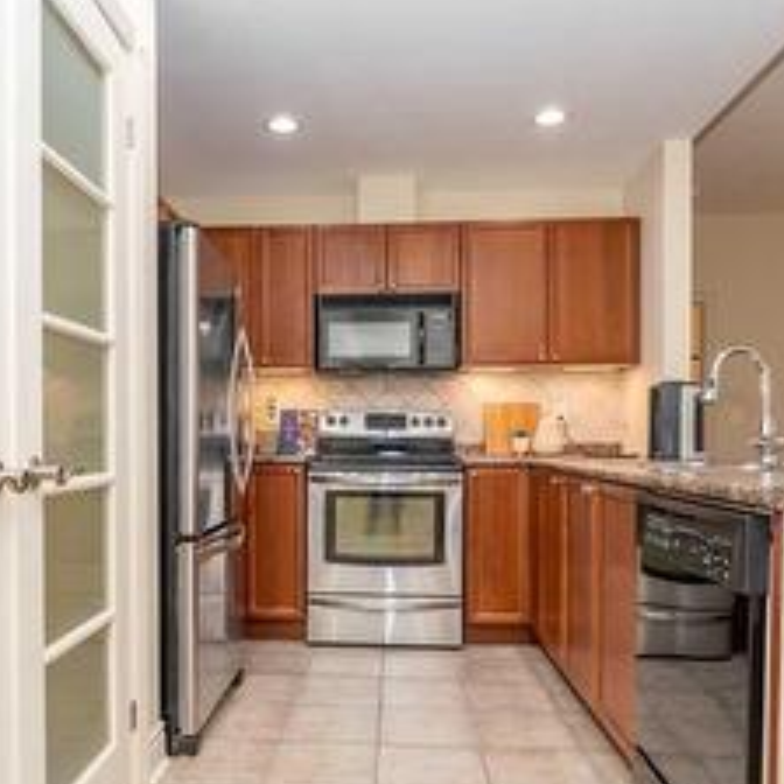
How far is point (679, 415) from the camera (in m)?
2.833
